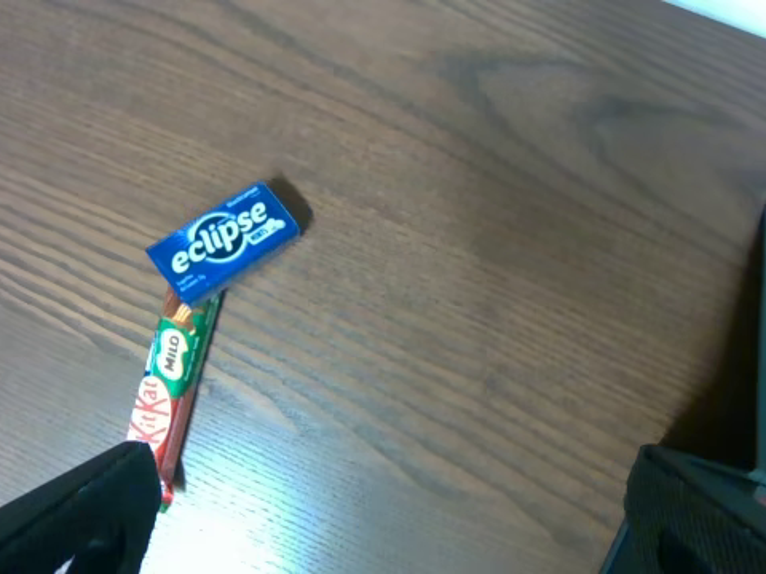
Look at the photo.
**distance gripper fingertips→the blue packet at x=241, y=231? Use cm. Digits only.**
22.5

**Work out how far left or right the green-and-red KitKat Milo bar at x=184, y=329 is from the claw. Use cm.**
11.7 left

**Along the gripper's pointing direction, would the green-and-red KitKat Milo bar at x=184, y=329 lie beyond a 8 centimetres advance?**
Yes.

